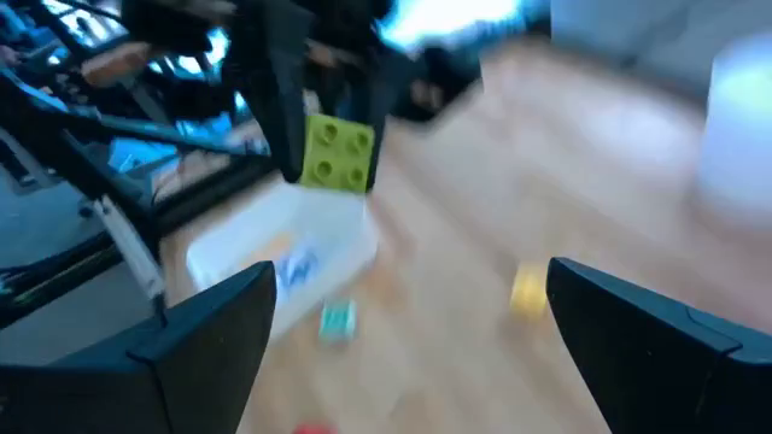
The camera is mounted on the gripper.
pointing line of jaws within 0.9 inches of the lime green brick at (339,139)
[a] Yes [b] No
[b]
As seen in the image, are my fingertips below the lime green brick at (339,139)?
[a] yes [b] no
[a]
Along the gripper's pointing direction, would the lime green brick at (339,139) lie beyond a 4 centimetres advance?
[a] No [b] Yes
[b]
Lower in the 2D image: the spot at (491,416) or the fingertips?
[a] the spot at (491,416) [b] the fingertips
[a]
